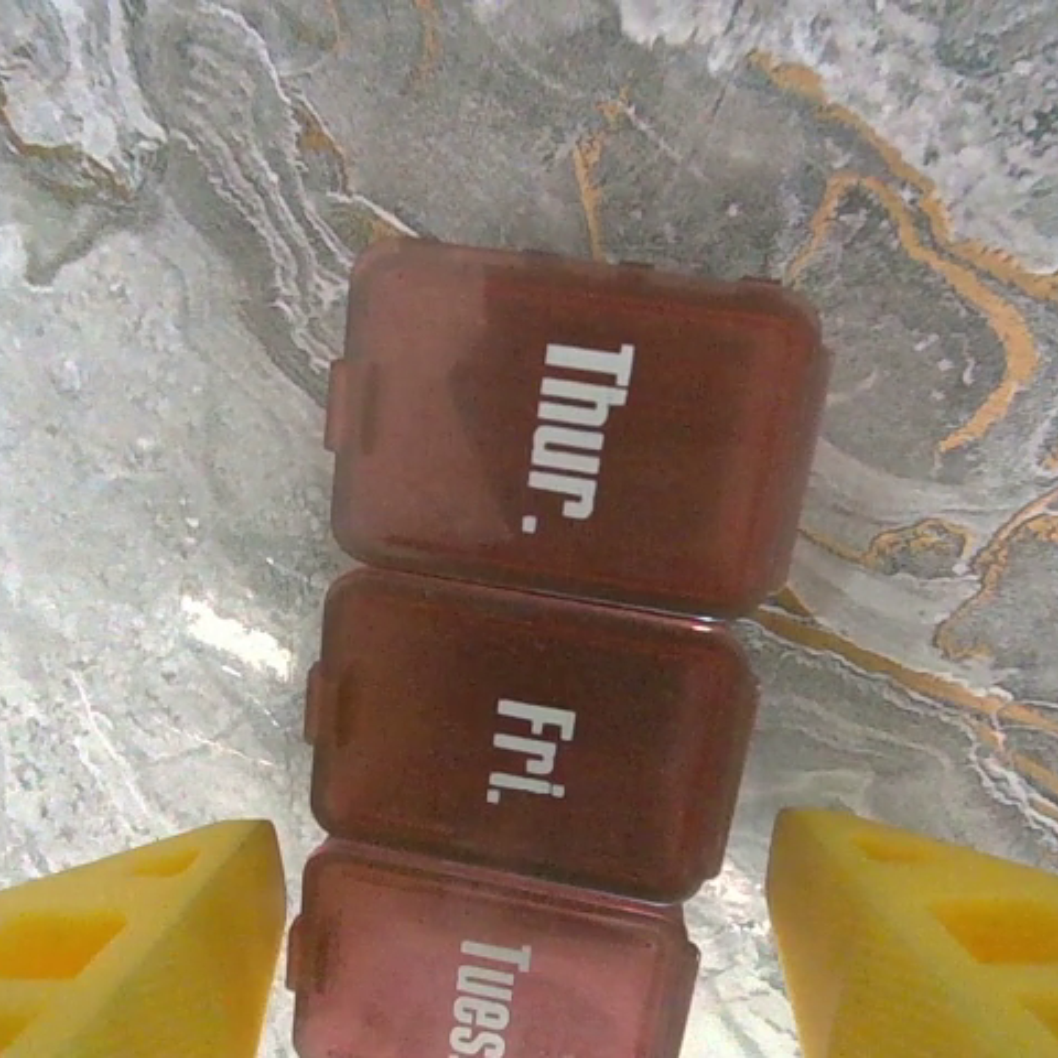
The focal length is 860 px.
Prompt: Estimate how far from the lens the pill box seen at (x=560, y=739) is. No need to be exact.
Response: about 8 centimeters

